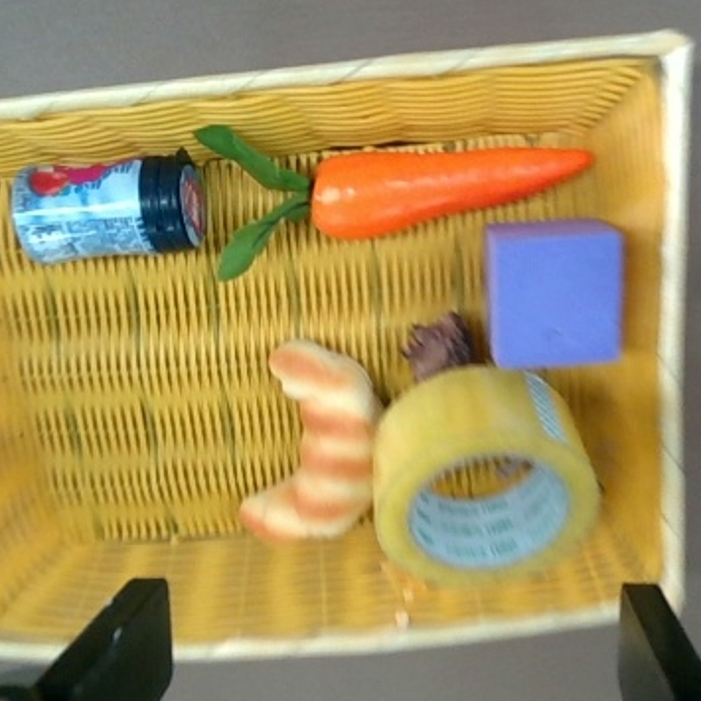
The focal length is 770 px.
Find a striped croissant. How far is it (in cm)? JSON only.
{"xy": [322, 498], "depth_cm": 40.9}
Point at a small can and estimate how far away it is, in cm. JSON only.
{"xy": [139, 206], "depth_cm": 35.6}
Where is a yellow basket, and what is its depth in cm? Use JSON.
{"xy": [89, 409], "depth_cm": 43.2}
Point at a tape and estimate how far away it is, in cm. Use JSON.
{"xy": [484, 482], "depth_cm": 44.0}
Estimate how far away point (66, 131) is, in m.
0.35
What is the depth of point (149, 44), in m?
0.39
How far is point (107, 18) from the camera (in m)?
0.39
